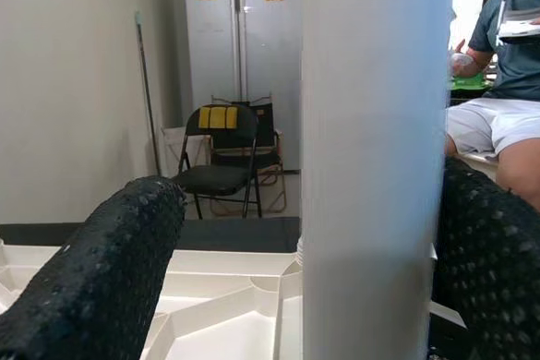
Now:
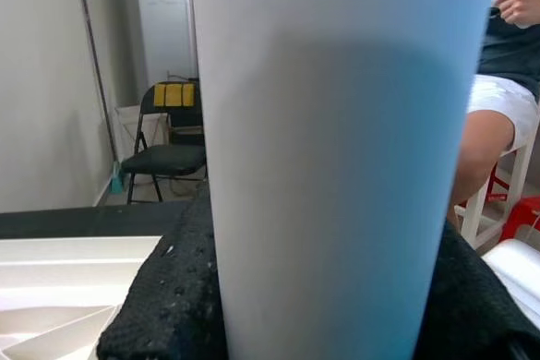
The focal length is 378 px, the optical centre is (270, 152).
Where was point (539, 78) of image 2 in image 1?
out of view
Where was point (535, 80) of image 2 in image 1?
out of view
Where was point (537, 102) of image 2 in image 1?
out of view
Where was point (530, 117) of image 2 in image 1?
out of view
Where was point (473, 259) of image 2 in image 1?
on the gripper
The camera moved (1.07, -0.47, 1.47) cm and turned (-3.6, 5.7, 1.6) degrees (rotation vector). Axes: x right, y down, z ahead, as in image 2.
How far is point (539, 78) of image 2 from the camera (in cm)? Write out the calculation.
Match in image 1: out of view, so can't triangulate
Depth ≈ 103.4 cm
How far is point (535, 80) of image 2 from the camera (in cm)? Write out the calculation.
Match in image 1: out of view, so can't triangulate
Depth ≈ 102.8 cm
